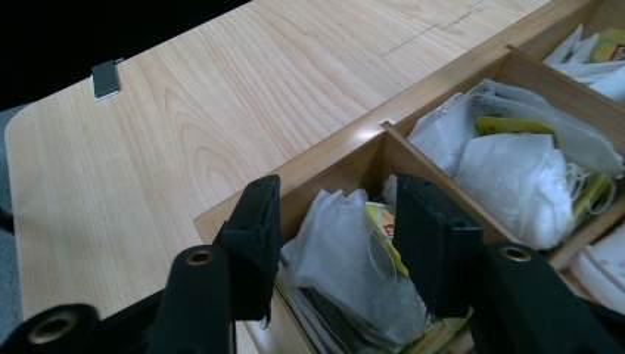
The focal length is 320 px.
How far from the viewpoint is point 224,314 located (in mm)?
52

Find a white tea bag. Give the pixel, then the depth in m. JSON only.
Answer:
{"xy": [332, 266], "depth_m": 0.117}

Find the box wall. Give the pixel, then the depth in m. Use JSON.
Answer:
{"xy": [317, 171], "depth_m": 0.115}

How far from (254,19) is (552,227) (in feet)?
0.964

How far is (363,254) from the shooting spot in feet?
0.385

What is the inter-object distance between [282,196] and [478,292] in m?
0.064

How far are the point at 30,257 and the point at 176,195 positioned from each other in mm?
96

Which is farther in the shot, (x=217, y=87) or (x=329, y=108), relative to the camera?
(x=217, y=87)

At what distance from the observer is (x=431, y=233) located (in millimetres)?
73

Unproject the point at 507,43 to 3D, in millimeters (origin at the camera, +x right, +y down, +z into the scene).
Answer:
(84, -58, 136)

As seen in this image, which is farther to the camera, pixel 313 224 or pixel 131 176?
pixel 131 176

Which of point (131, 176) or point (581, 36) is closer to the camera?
point (581, 36)

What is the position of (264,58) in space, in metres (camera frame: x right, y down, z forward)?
(-0.040, -0.102, 0.271)

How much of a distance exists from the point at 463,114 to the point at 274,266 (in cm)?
10.4

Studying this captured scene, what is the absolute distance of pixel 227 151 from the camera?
223mm

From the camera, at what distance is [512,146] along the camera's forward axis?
11.8 cm

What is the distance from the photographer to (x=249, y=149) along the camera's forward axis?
0.727 feet

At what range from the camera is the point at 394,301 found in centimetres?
11.0

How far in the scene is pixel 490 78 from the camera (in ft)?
0.451
